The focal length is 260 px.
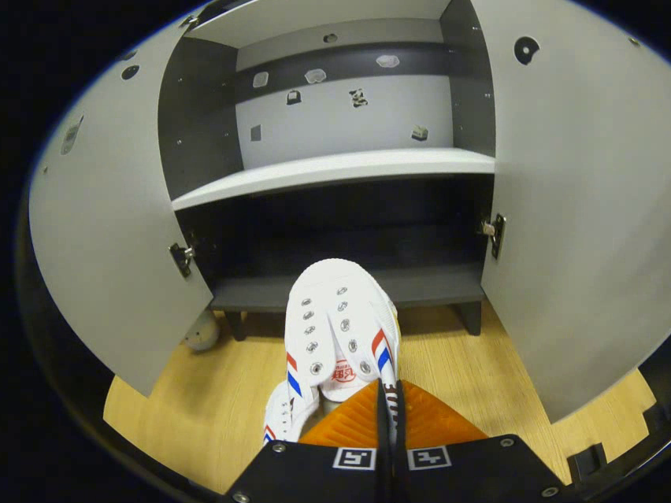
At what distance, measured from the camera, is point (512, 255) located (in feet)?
0.75

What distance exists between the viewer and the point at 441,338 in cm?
39.4

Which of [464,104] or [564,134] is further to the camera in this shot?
[464,104]

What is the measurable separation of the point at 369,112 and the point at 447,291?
17.50 inches

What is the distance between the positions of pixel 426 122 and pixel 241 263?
0.53m

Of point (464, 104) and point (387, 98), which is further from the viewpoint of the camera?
point (387, 98)

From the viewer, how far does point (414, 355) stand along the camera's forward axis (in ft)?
1.23

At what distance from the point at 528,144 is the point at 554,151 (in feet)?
0.14

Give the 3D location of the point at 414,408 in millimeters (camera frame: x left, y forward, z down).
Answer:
(-33, 91, 83)

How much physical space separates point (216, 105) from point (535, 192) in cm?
60.3

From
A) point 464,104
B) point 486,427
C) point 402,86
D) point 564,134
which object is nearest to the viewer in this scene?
point 564,134

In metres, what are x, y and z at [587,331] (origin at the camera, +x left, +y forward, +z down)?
(-0.176, 0.102, 0.065)

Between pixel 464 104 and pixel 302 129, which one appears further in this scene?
pixel 302 129

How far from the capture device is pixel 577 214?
4.52 inches

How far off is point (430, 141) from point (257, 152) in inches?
15.75

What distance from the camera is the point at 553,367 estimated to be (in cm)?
13.8

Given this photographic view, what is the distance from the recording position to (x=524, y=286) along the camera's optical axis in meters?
0.20

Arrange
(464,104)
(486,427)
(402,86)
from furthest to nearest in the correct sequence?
(402,86) > (464,104) > (486,427)

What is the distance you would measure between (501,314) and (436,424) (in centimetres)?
25.2

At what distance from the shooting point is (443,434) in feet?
0.22

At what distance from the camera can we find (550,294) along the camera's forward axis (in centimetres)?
15.6

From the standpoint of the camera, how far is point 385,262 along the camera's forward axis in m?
0.42

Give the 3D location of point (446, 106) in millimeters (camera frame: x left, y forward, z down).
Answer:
(-219, 427, -368)
